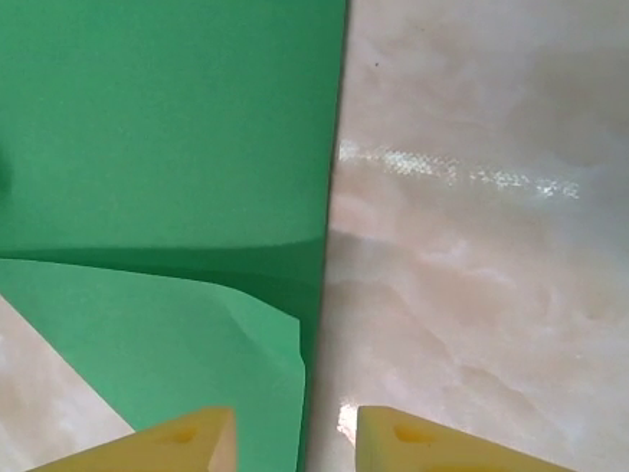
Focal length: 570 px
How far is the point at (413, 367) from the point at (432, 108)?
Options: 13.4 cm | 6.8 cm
6.8 cm
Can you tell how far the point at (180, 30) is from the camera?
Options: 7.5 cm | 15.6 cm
15.6 cm
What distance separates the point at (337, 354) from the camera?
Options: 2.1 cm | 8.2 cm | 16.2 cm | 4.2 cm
16.2 cm
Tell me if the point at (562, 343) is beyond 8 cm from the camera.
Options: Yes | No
Yes
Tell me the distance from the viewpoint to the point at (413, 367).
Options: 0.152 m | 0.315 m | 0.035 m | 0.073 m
0.152 m
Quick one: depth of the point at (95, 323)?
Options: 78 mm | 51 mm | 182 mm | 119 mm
182 mm
